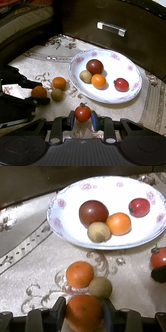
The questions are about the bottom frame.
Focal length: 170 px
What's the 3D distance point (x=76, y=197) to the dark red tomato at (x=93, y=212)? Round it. 0.09 m.
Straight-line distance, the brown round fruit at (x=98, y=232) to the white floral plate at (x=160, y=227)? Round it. 0.08 m.
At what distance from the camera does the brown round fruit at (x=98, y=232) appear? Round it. 0.21 m.
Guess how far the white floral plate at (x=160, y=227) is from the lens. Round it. 0.20 m.
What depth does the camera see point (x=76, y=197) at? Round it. 0.29 m.
